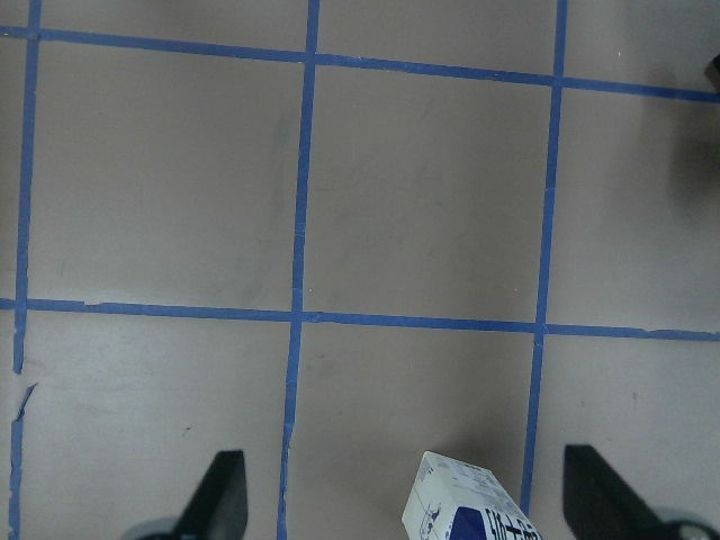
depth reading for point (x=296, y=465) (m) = 0.499
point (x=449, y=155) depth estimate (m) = 0.497
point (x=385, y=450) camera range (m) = 0.506
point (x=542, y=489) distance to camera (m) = 0.524
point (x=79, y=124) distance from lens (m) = 0.464
